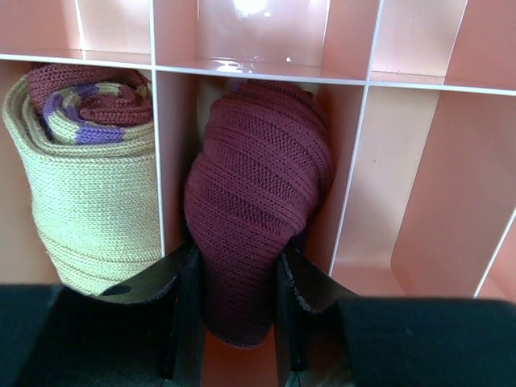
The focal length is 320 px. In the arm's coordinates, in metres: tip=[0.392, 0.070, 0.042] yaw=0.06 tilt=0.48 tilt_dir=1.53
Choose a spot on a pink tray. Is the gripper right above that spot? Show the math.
Pink tray: pixel (419, 169)
Where the gripper would land: (244, 233)
Gap right in the image: about 0.093 m
Gap up in the image: about 0.023 m
Image right, in the arm's axes = (cos(yaw), sin(yaw)) = (cos(0.06), sin(0.06)) = (0.998, 0.060)
Image up, in the arm's axes = (-sin(yaw), cos(yaw)) = (-0.060, 0.998)
Move = gap right * image right + gap up * image up = 0.093 * (0.998, 0.060) + 0.023 * (-0.060, 0.998) = (0.091, 0.029) m
Goal = tip + move = (0.392, 0.070) + (0.091, 0.029) = (0.483, 0.099) m
Distance to move = sqrt(0.091^2 + 0.029^2) = 0.096 m
Lined up (within 0.02 m)? 0.096 >= 0.02, so no
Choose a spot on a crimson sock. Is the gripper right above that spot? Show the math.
Crimson sock: pixel (258, 194)
Where the gripper would land: (244, 233)
Gap right in the image: about 0.005 m
Gap up in the image: about 0.035 m
Image right, in the arm's axes = (cos(yaw), sin(yaw)) = (cos(0.06), sin(0.06)) = (0.998, 0.060)
Image up, in the arm's axes = (-sin(yaw), cos(yaw)) = (-0.060, 0.998)
Move = gap right * image right + gap up * image up = 0.005 * (0.998, 0.060) + 0.035 * (-0.060, 0.998) = (0.003, 0.035) m
Goal = tip + move = (0.392, 0.070) + (0.003, 0.035) = (0.395, 0.105) m
Distance to move = sqrt(0.003^2 + 0.035^2) = 0.035 m
Lined up (within 0.02 m)? 0.035 >= 0.02, so no
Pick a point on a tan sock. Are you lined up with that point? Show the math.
Tan sock: pixel (89, 194)
Where the gripper would land: (244, 233)
Gap right in the image: about -0.049 m
Gap up in the image: about 0.035 m
Image right, in the arm's axes = (cos(yaw), sin(yaw)) = (cos(0.06), sin(0.06)) = (0.998, 0.060)
Image up, in the arm's axes = (-sin(yaw), cos(yaw)) = (-0.060, 0.998)
Move = gap right * image right + gap up * image up = -0.049 * (0.998, 0.060) + 0.035 * (-0.060, 0.998) = (-0.051, 0.032) m
Goal = tip + move = (0.392, 0.070) + (-0.051, 0.032) = (0.341, 0.102) m
Distance to move = sqrt((-0.051)^2 + 0.032^2) = 0.060 m
Lined up (within 0.02 m)? 0.060 >= 0.02, so no
